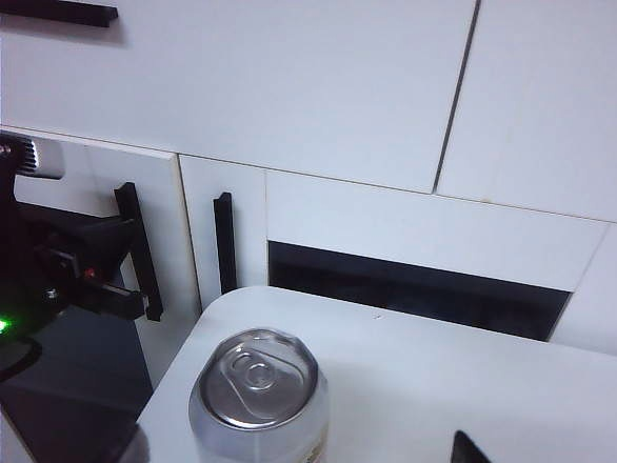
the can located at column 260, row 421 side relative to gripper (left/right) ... Left.
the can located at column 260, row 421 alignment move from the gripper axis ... Left by 2.6 cm, down by 8.1 cm.
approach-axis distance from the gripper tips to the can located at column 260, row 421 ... 6.8 cm.
